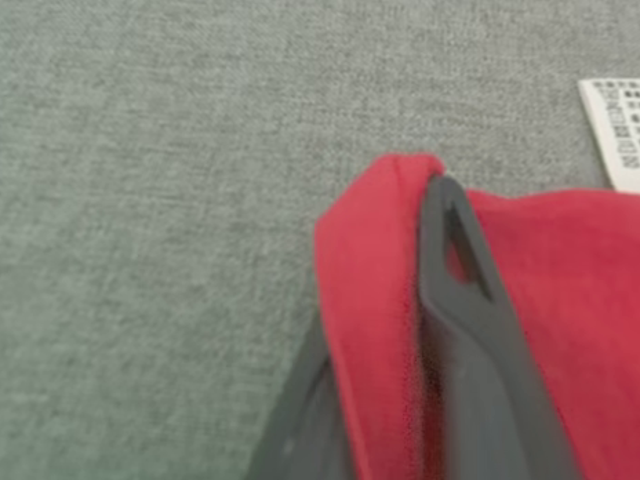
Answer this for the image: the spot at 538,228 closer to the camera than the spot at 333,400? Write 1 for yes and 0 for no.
0
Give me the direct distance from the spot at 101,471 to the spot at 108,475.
Roughly 0.001 m.
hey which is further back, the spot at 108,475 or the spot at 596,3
The spot at 596,3.
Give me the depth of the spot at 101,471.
Roughly 0.088 m.
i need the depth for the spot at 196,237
Somewhere near 0.105 m.
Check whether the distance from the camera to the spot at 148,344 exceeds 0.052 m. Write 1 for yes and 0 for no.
1
